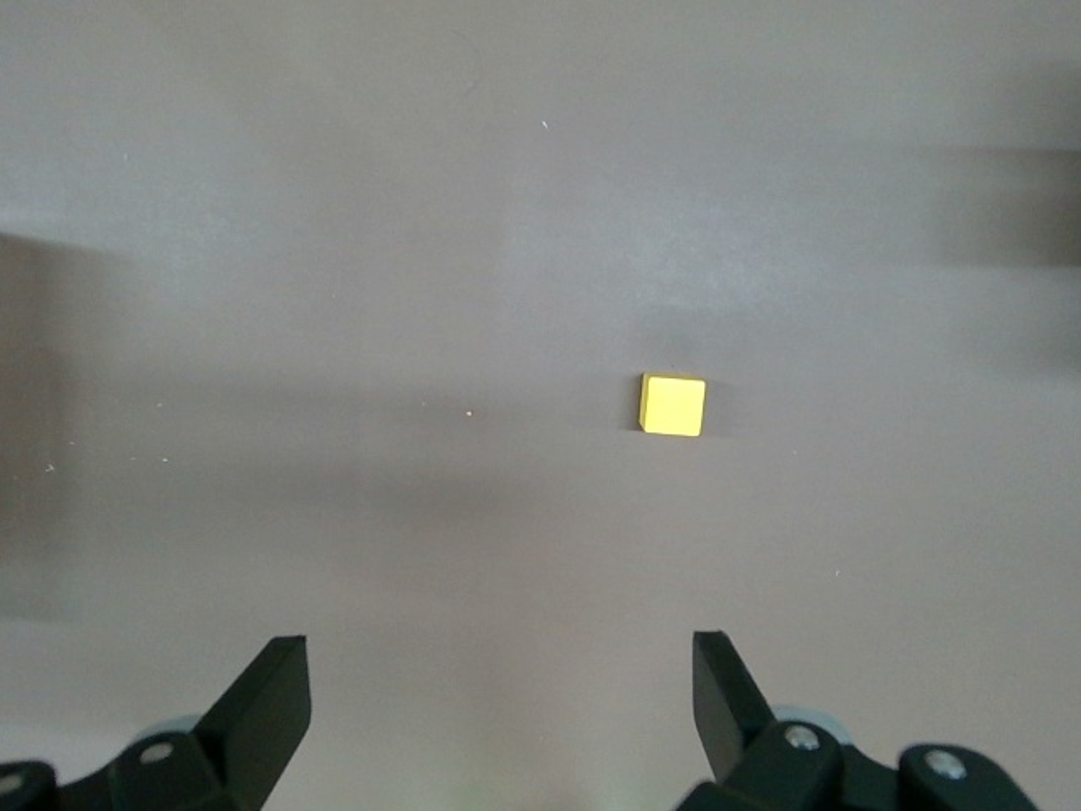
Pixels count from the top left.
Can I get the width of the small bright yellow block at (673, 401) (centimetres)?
5.6 centimetres.

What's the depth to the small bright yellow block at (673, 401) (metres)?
0.572 metres.

